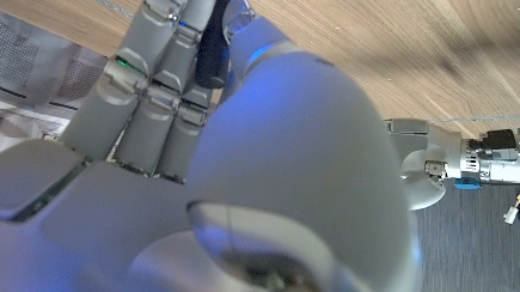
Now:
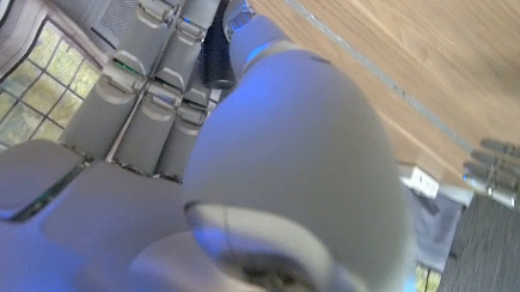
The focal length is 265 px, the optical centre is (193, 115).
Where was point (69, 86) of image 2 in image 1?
out of view
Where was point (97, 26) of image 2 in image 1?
out of view
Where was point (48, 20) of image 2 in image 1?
out of view
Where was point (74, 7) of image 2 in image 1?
out of view
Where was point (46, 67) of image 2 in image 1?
out of view
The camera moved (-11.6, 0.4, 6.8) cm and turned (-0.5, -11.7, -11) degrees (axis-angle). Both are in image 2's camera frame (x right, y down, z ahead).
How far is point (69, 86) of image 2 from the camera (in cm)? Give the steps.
Match in image 1: out of view, so can't triangulate
Depth by eye ≈ 55.0 cm
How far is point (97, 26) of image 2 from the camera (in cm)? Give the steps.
Match in image 1: out of view, so can't triangulate
Depth by eye ≈ 59.5 cm
